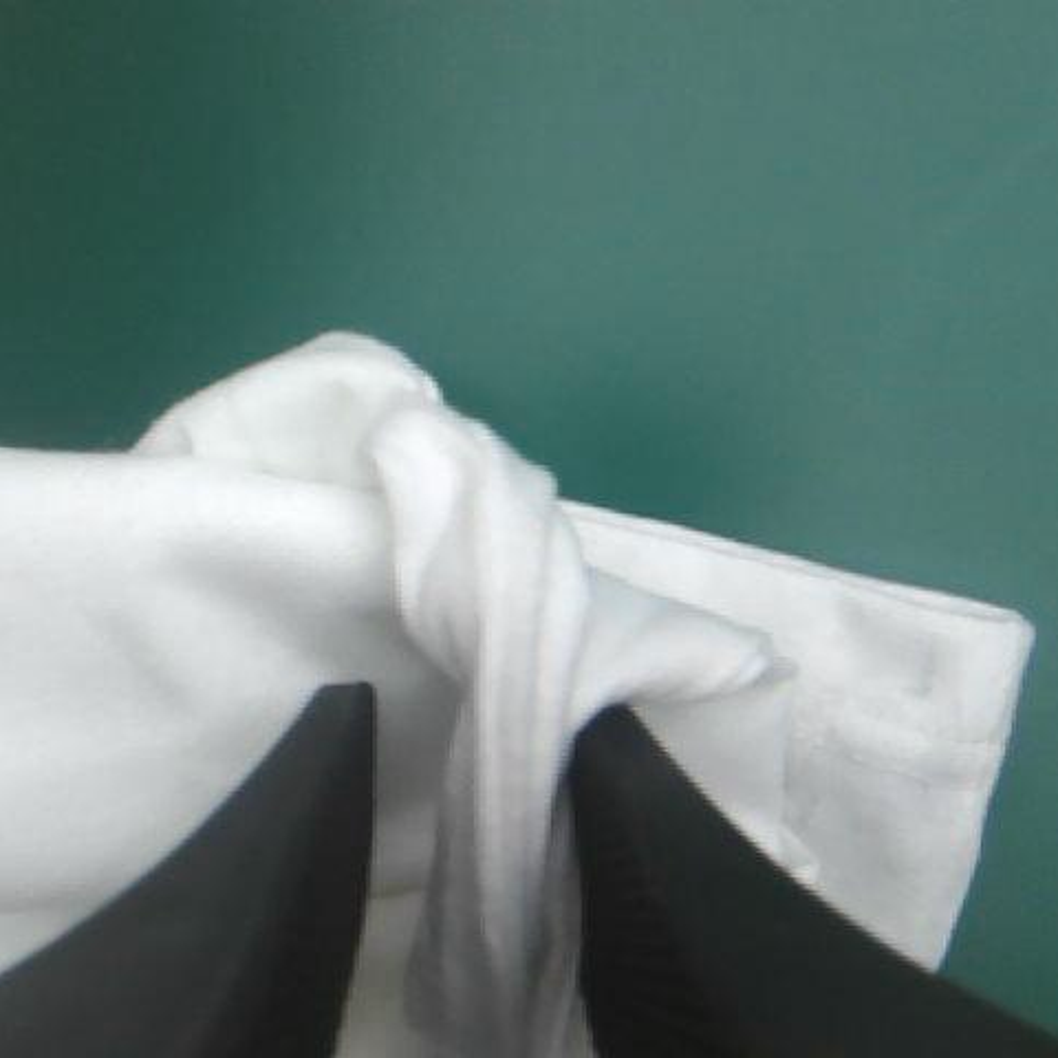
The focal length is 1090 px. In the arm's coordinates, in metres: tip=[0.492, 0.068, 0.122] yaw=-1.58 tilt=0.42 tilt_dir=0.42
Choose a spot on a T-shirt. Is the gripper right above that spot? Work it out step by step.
T-shirt: at (16, 640)
Where the gripper would land: (466, 764)
Offset right in the picture ≈ -0.055 m
Offset up in the picture ≈ 0.011 m
Picture right, in the arm's axes = (cos(yaw), sin(yaw)) = (cos(-1.58), sin(-1.58)) = (-0.009, -1.000)
Picture up, in the arm's axes = (-sin(yaw), cos(yaw)) = (1.000, -0.009)
Move = offset right * picture right + offset up * picture up = -0.055 * (-0.009, -1.000) + 0.011 * (1.000, -0.009) = (0.011, 0.055) m
Target = tip + move = (0.492, 0.068) + (0.011, 0.055) = (0.503, 0.123) m
Length of the move = sqrt(0.011^2 + 0.055^2) = 0.056 m
Lined up (within 0.02 m)? 0.056 >= 0.02, so no
